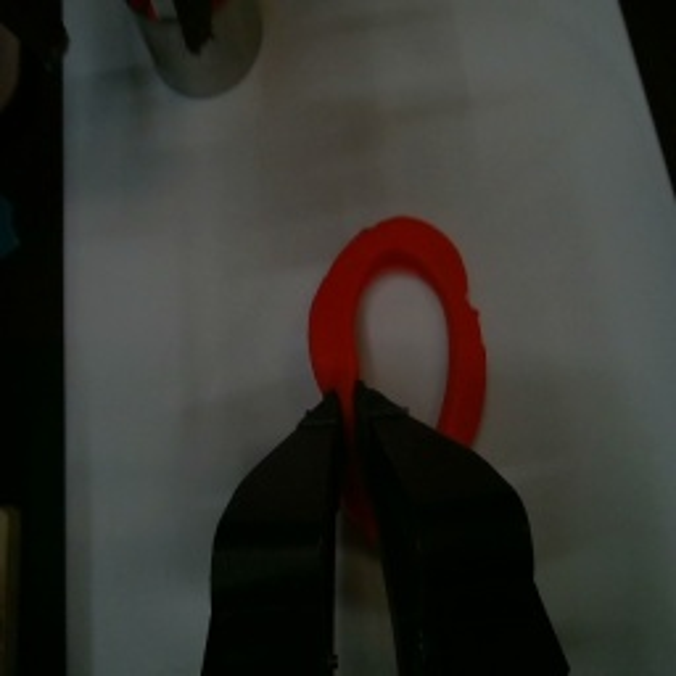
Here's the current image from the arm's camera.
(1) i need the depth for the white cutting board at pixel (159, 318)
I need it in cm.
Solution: About 17.6 cm.
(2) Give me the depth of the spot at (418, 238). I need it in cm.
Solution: About 16.4 cm.
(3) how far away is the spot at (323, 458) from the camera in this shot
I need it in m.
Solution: About 0.096 m.
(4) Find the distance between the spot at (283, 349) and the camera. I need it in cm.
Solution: About 17.0 cm.
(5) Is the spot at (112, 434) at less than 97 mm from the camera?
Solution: No.
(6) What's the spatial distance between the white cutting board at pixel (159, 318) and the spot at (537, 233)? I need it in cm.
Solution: About 16.7 cm.
